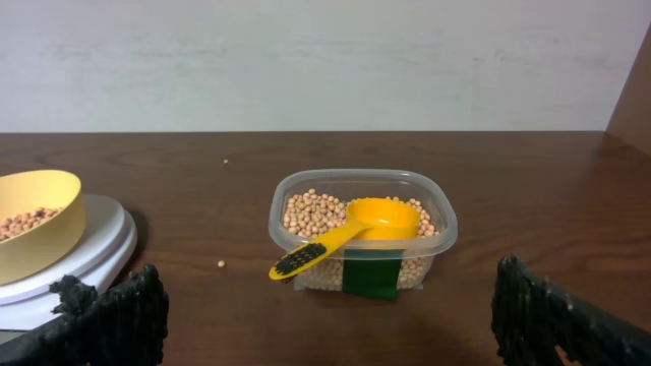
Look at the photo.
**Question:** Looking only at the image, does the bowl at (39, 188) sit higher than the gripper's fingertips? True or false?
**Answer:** True.

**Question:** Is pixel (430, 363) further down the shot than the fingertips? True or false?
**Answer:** True.

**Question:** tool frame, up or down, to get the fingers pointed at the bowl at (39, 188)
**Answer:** down

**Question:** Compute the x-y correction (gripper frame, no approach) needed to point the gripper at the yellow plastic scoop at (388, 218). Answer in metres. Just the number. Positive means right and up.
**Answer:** (0.058, -0.082)

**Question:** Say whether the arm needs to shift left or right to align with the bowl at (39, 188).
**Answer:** left

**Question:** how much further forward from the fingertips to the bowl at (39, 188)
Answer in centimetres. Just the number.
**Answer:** 21.5

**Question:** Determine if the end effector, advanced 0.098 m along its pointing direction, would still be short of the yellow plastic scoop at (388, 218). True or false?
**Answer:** True.

